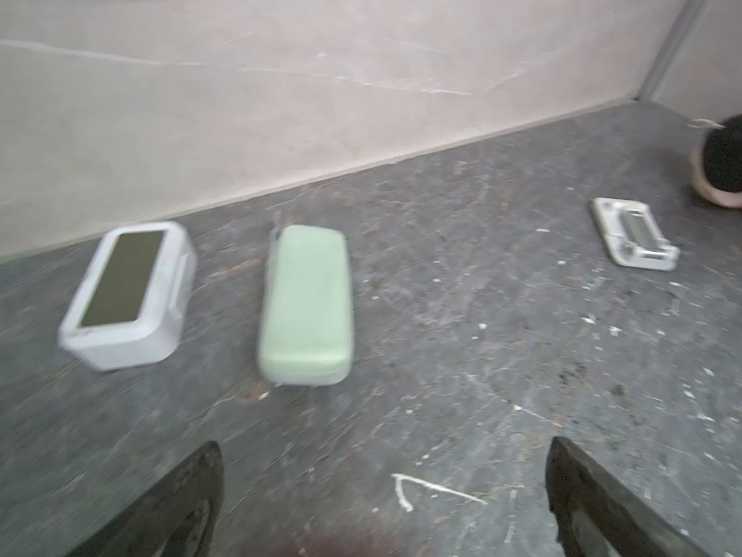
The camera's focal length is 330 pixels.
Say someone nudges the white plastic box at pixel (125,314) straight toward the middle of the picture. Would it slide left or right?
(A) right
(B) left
A
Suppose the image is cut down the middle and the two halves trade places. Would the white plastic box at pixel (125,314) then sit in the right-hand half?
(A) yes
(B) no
A
